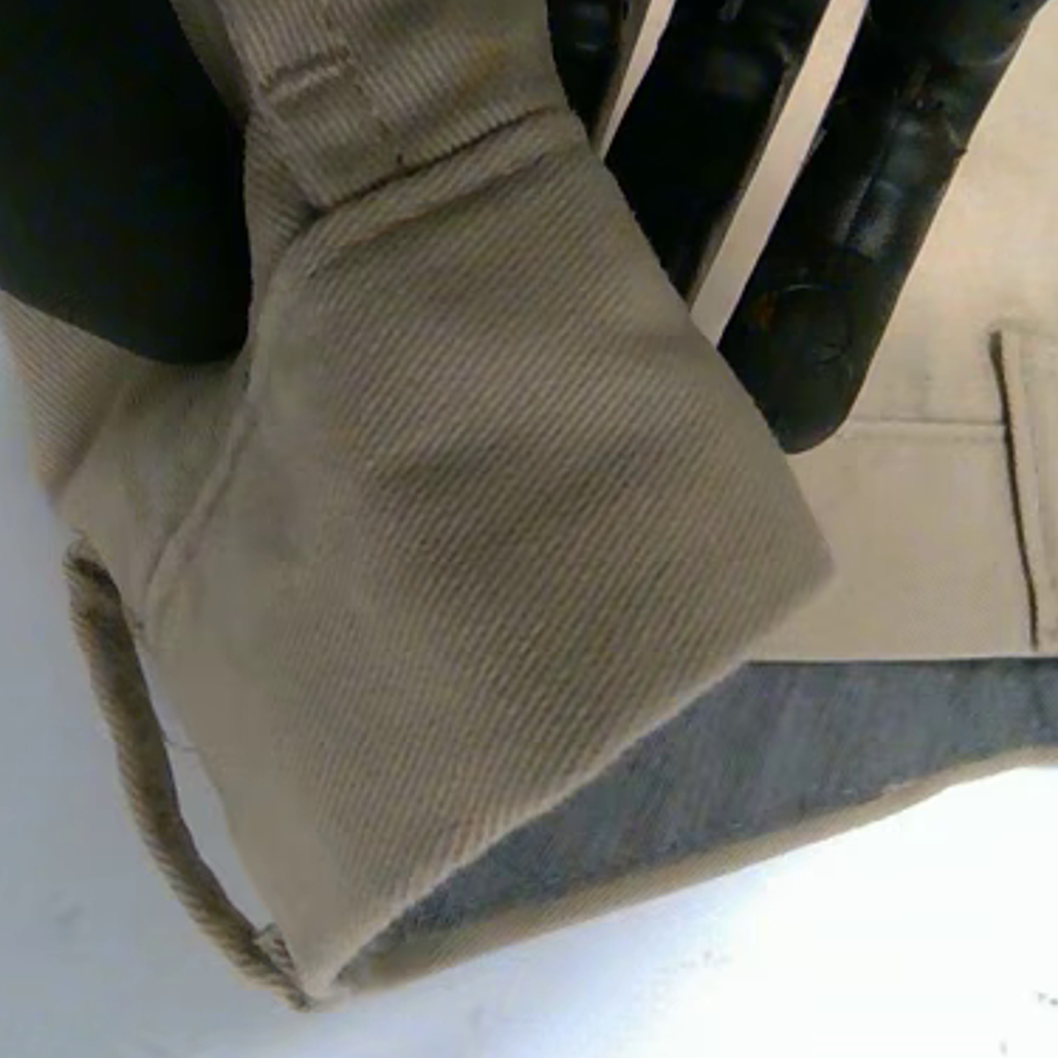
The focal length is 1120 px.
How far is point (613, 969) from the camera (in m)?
0.154
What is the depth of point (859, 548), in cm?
18.8
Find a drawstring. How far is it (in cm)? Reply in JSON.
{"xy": [97, 610], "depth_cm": 13.8}
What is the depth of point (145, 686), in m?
0.138
